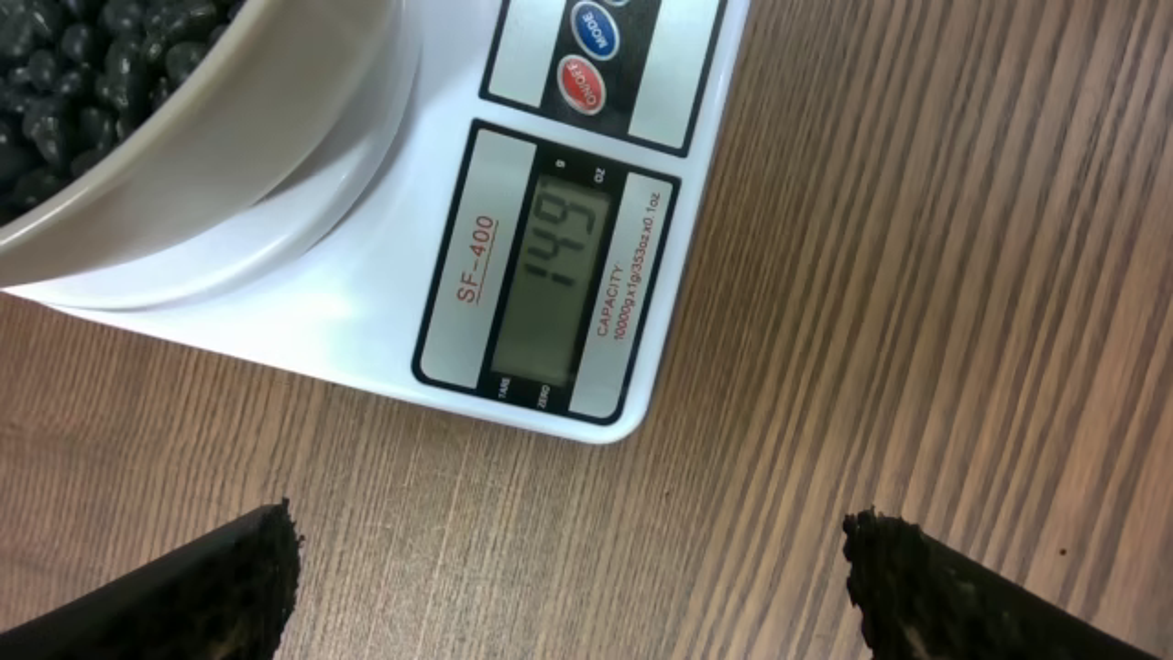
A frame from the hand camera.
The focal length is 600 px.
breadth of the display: 2 cm
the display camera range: 15 cm
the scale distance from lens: 15 cm
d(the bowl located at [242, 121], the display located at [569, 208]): 8 cm
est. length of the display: 5 cm
